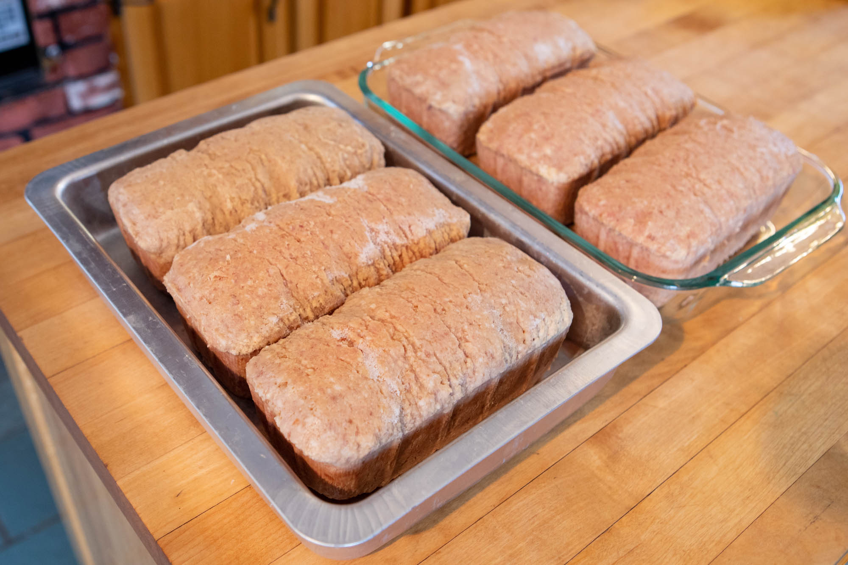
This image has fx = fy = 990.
> How far back is the glass baking dish near (742, 268) relative to the raw meat loaf near (408, 365), as seen by the camera? Use meters. A rough figure will do.
about 0.09 metres
> What depth would a depth sensor at the camera report for the surface at (721, 396)? Use meters. A rough figure will do.
about 0.59 metres
> what depth is the surface at (638, 85) at
Use meters. A rough figure will do.
about 0.71 metres
> How far does the surface at (464, 89) lie from the point of view of this shot? Use meters. A rough figure will do.
about 0.70 metres
